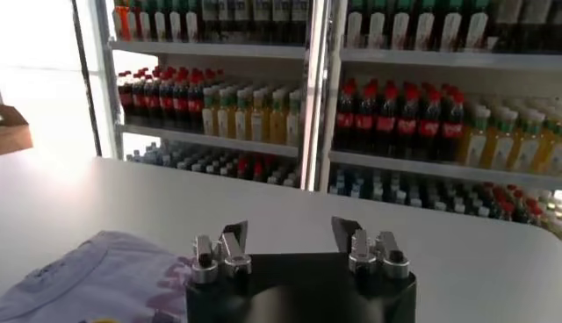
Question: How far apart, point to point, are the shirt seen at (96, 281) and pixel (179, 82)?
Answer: 1.02 metres

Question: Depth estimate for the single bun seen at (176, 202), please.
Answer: Not in the image

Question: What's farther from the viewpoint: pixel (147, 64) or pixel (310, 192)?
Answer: Pixel (147, 64)

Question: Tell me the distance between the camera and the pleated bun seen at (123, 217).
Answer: No pleated bun visible

